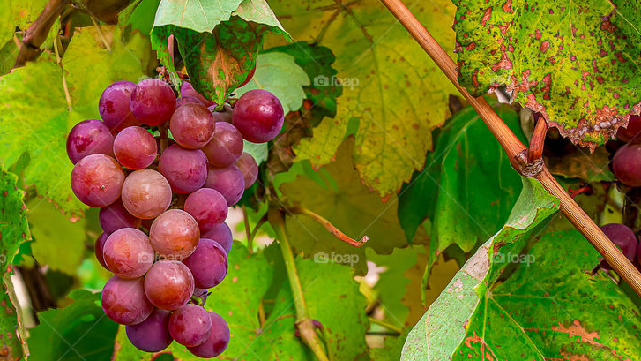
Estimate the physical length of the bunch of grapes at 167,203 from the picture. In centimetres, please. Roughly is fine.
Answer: ~10 centimetres
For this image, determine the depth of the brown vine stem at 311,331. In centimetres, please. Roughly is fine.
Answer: ~48 centimetres
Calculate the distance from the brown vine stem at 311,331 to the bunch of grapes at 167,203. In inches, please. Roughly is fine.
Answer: ~4 inches
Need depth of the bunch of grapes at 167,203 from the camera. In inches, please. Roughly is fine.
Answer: ~15 inches
